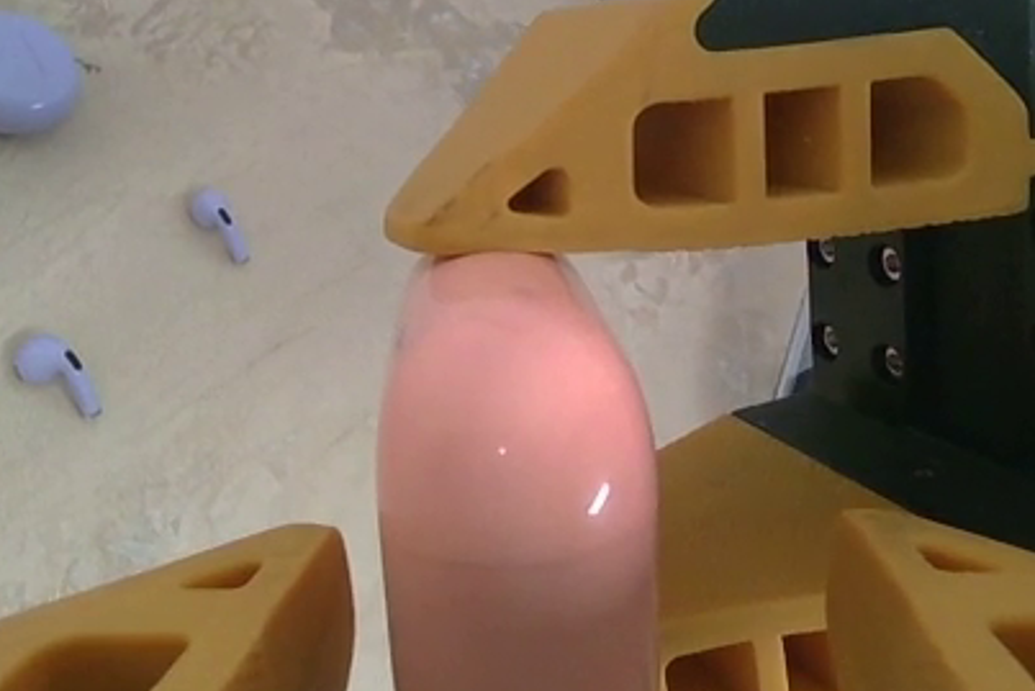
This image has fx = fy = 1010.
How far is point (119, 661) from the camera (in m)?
0.073
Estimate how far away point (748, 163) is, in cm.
10.0
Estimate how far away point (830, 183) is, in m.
0.102
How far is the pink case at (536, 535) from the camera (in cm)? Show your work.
Actual size ≈ 2.3 cm
Endpoints: (381, 535), (658, 535)
Apparent size = 658 - 381 = 277 px
Depth = focal length * actual size / apparent size = 1010 * 2.3 / 277 = 8.4 cm
